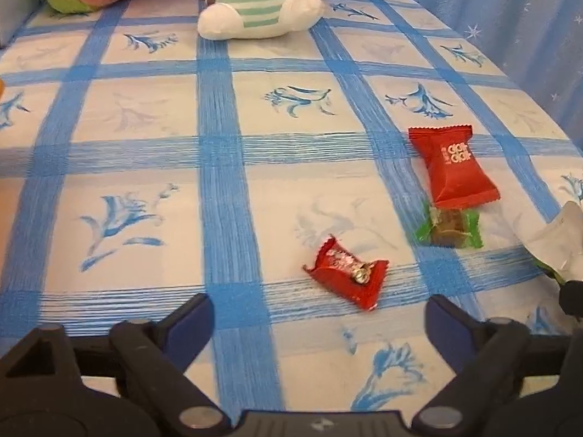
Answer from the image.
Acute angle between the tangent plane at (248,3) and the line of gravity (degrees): 21
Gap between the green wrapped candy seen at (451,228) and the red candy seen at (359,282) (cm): 4
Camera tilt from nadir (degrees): 40
